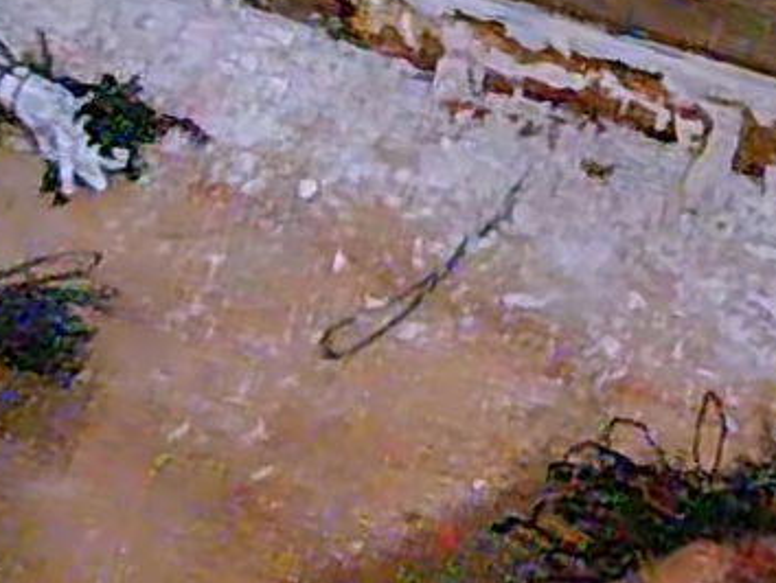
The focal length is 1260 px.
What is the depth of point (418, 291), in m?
0.587
